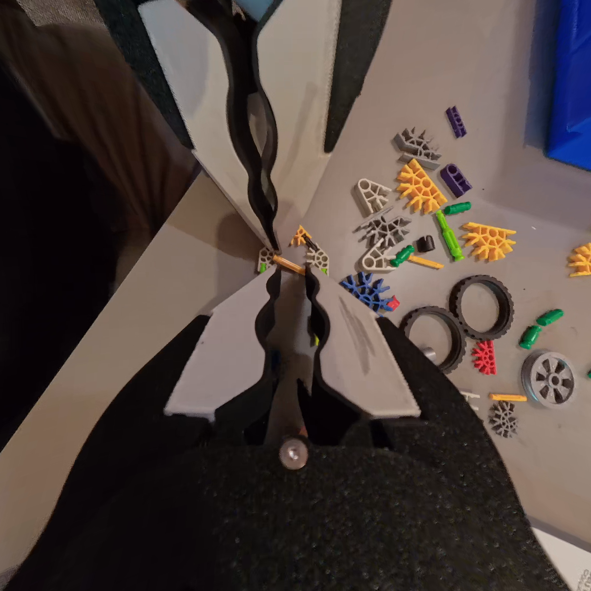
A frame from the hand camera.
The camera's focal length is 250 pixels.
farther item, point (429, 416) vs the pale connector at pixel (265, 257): pale connector at pixel (265, 257)
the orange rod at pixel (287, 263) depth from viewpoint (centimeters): 15
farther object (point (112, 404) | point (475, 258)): point (475, 258)
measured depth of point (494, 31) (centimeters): 20
